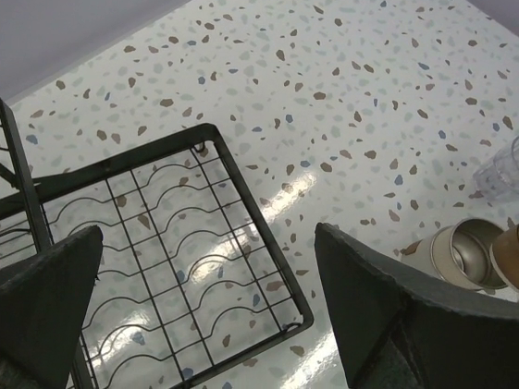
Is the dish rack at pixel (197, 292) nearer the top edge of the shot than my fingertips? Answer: no
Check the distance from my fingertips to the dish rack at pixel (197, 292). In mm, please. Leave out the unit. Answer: 342
